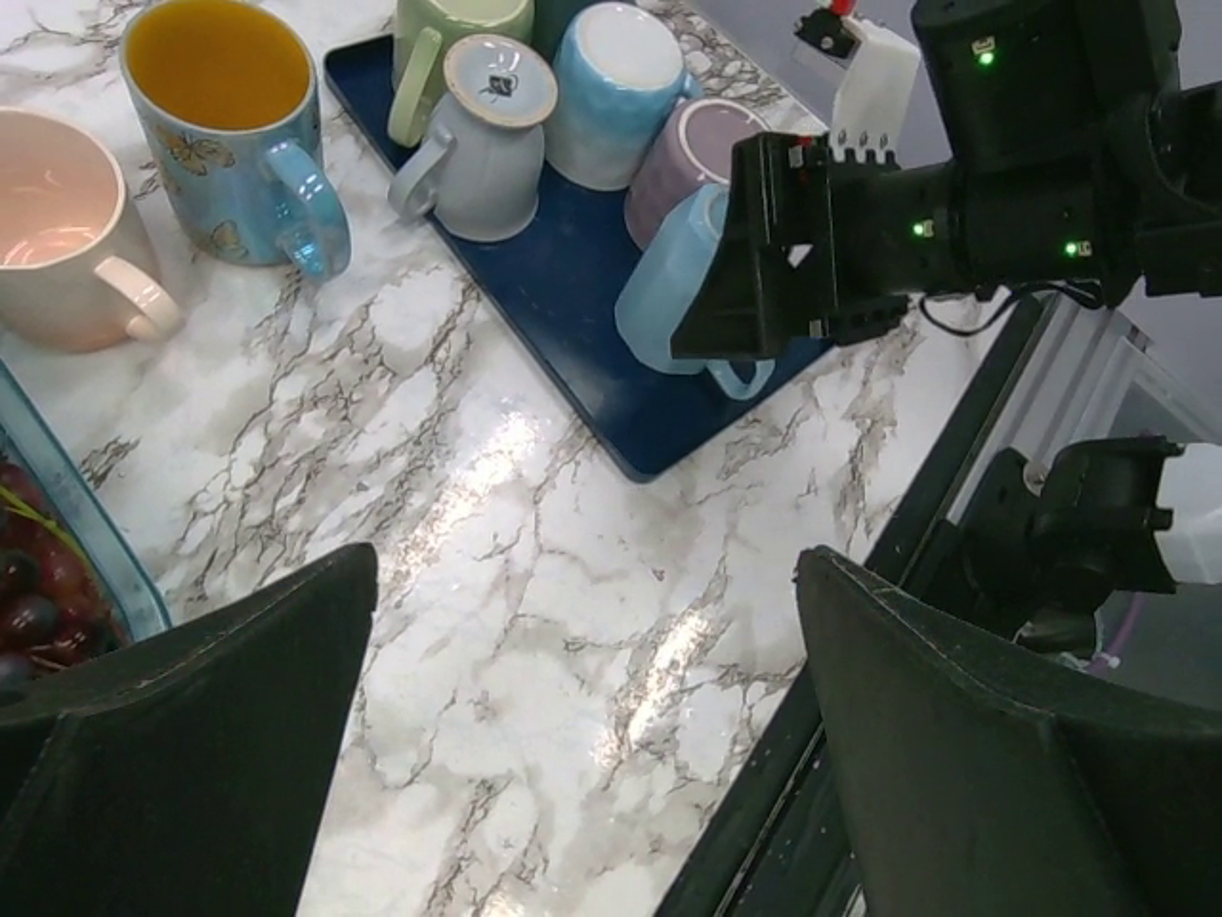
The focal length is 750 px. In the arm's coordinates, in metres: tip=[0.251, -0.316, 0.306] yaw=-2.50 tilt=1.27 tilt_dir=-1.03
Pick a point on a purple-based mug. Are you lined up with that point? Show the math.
Purple-based mug: pixel (690, 153)
Where the gripper would land if it went straight down: (448, 694)
Error right in the picture: about 0.115 m
Error up in the picture: about 0.319 m
Picture right, in the arm's axes = (cos(yaw), sin(yaw)) = (cos(-2.50), sin(-2.50)) = (-0.801, -0.598)
Picture up, in the arm's axes = (-sin(yaw), cos(yaw)) = (0.598, -0.801)
Move = error right * picture right + error up * picture up = 0.115 * (-0.801, -0.598) + 0.319 * (0.598, -0.801) = (0.099, -0.324) m
New position = tip + move = (0.251, -0.316) + (0.099, -0.324) = (0.350, -0.640) m
Distance to move = sqrt(0.099^2 + (-0.324)^2) = 0.339 m
Lined up (within 0.02 m)? 0.339 >= 0.02, so no
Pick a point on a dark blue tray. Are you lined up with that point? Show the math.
Dark blue tray: pixel (558, 276)
Where the gripper would land if it went straight down: (448, 694)
Error right in the picture: about 0.052 m
Error up in the picture: about 0.275 m
Picture right, in the arm's axes = (cos(yaw), sin(yaw)) = (cos(-2.50), sin(-2.50)) = (-0.801, -0.598)
Picture up, in the arm's axes = (-sin(yaw), cos(yaw)) = (0.598, -0.801)
Move = error right * picture right + error up * picture up = 0.052 * (-0.801, -0.598) + 0.275 * (0.598, -0.801) = (0.123, -0.251) m
New position = tip + move = (0.251, -0.316) + (0.123, -0.251) = (0.374, -0.567) m
Distance to move = sqrt(0.123^2 + (-0.251)^2) = 0.280 m
Lined up (within 0.02 m)? 0.280 >= 0.02, so no
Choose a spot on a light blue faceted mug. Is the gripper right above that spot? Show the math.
Light blue faceted mug: pixel (655, 300)
Where the gripper would land if it went straight down: (448, 694)
Error right in the picture: about 0.101 m
Error up in the picture: about 0.229 m
Picture right, in the arm's axes = (cos(yaw), sin(yaw)) = (cos(-2.50), sin(-2.50)) = (-0.801, -0.598)
Picture up, in the arm's axes = (-sin(yaw), cos(yaw)) = (0.598, -0.801)
Move = error right * picture right + error up * picture up = 0.101 * (-0.801, -0.598) + 0.229 * (0.598, -0.801) = (0.056, -0.244) m
New position = tip + move = (0.251, -0.316) + (0.056, -0.244) = (0.307, -0.560) m
Distance to move = sqrt(0.056^2 + (-0.244)^2) = 0.250 m
Lined up (within 0.02 m)? 0.250 >= 0.02, so no
